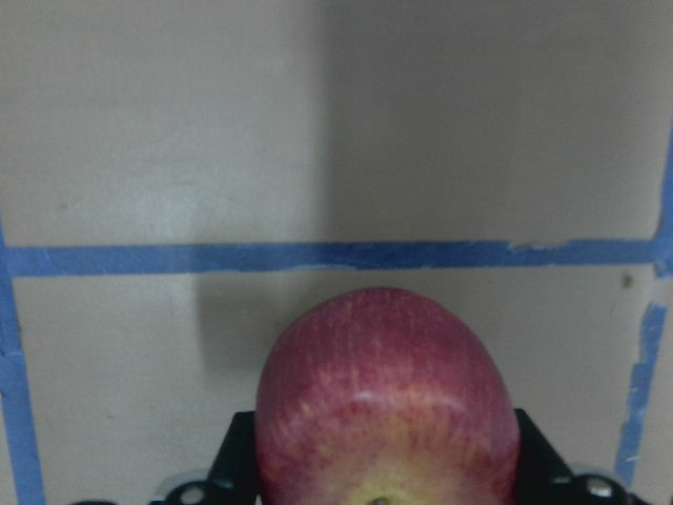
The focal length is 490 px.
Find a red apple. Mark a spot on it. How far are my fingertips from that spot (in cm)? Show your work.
Where the fingertips would meet: at (377, 429), depth ≈ 16.0 cm
Red apple: at (384, 405), depth ≈ 11.1 cm
Forward = object depth - fingertip depth = 11.1 - 16.0 = -4.9 cm
Right of the fingertips ≈ -0.2 cm
Down from the fingertips ≈ -2.3 cm
Distance = √(forward² + right² + down²) = √((-4.9)² + (-0.2)² + (-2.3)²) = 5.4 cm
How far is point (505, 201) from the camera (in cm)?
16.7
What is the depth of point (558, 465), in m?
0.115
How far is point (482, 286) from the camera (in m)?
0.173
